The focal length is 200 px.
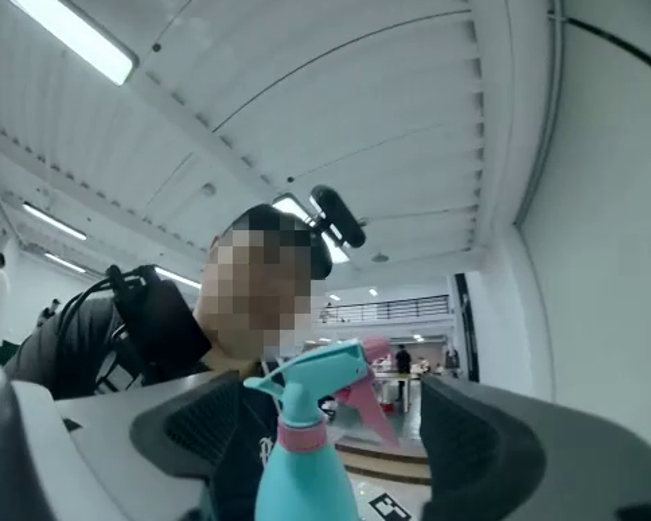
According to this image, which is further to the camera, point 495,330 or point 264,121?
point 495,330

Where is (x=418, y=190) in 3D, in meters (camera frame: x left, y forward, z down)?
(-0.912, 1.865, -0.697)

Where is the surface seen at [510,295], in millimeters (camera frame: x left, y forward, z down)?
(-1891, 1634, 316)

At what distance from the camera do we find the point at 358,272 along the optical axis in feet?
11.918

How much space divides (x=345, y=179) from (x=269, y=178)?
0.701 meters

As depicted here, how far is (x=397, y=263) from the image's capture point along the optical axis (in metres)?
3.363

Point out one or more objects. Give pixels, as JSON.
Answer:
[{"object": "pink collar", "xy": [300, 438]}, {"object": "spray bottle", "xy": [303, 504]}]

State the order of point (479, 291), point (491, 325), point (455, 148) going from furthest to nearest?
1. point (479, 291)
2. point (491, 325)
3. point (455, 148)

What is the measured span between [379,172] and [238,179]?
3.995ft

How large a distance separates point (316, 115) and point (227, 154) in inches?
30.39

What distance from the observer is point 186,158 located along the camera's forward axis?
155.6 cm

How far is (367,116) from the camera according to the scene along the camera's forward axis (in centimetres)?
128.3

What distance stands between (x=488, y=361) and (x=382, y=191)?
3.029 meters

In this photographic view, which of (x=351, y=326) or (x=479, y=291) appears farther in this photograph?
(x=351, y=326)

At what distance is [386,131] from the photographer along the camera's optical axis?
4.495 feet

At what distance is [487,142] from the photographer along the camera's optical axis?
1.238m

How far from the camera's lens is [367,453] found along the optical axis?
2.023 m

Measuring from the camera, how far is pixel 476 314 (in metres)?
3.193
